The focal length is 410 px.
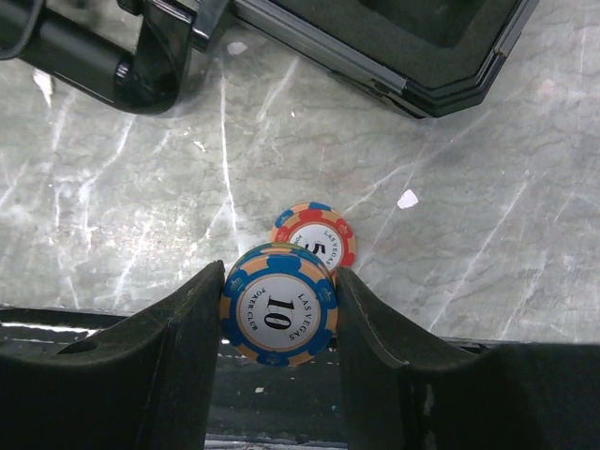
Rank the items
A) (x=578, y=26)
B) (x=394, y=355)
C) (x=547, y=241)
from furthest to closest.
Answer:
1. (x=547, y=241)
2. (x=578, y=26)
3. (x=394, y=355)

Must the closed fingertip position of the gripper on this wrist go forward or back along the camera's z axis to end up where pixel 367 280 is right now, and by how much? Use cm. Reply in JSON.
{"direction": "forward", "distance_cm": 6.1}

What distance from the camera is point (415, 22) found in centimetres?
13.5

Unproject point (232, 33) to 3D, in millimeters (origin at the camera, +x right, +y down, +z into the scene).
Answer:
(-30, -85, 179)

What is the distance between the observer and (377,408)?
7.2cm

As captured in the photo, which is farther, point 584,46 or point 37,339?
point 37,339

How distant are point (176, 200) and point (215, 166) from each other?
0.025m

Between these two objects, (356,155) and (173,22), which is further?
(356,155)

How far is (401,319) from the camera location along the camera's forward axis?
9.4 cm

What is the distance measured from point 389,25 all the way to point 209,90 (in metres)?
0.088

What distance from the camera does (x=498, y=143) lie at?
0.195 metres

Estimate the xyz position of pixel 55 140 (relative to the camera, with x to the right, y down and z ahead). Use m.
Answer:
(-0.114, -0.040, 0.188)

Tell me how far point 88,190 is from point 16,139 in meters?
0.040

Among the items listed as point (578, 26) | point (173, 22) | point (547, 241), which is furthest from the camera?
point (547, 241)

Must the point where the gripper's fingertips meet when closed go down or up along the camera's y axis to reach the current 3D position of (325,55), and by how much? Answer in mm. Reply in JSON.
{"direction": "up", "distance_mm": 77}

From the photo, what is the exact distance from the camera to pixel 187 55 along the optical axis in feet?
0.488

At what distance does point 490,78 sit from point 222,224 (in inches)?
5.12

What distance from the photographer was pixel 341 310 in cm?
12.6

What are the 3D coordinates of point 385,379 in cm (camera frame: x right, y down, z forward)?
(1.4, 2.5, 6.5)

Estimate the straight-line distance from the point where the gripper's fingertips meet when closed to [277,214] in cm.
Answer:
5.6

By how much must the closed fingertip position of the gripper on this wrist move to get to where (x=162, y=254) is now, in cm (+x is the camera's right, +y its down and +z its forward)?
(-6.1, -0.3, 5.4)

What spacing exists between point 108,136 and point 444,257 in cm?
17.5

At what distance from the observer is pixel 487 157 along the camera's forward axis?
0.196 m

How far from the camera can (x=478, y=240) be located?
8.12 inches

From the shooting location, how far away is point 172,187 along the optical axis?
0.195 m

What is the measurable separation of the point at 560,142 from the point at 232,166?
15.8 centimetres

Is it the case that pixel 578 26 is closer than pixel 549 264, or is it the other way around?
pixel 578 26
